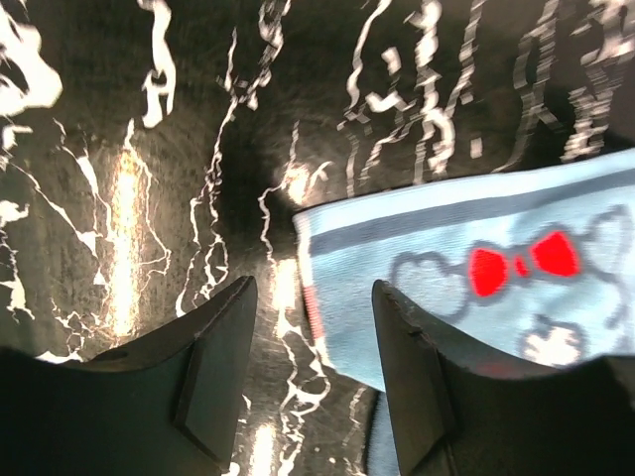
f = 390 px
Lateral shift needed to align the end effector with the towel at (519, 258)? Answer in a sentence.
The arm's lateral step to align the jaws with the towel is 0.119 meters to the right.
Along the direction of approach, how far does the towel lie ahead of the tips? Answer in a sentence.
Counting only the direction the gripper points, the towel is ahead of the jaw tips by 0.057 meters.
